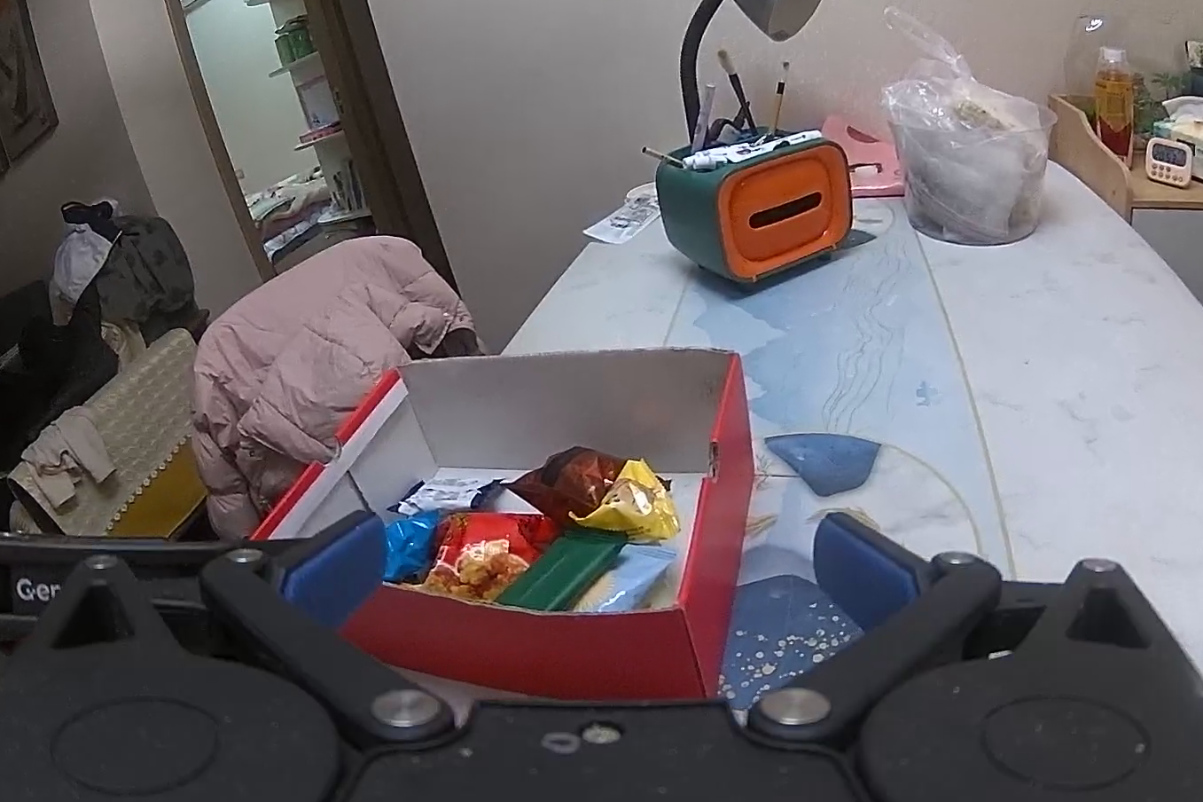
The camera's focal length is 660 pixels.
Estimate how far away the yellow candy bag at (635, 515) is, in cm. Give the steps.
Physical size ≈ 4.3 cm
Edge pixels: (608, 490), (660, 539)
Size in the image = √((660 - 608)² + (539 - 490)²) = 71 px
Distance = focal length · physical size / size in the image = 660 · 4.3 / 71 = 40.0 cm
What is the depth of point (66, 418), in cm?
125.7
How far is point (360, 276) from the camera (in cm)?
112.4
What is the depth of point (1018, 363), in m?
0.498
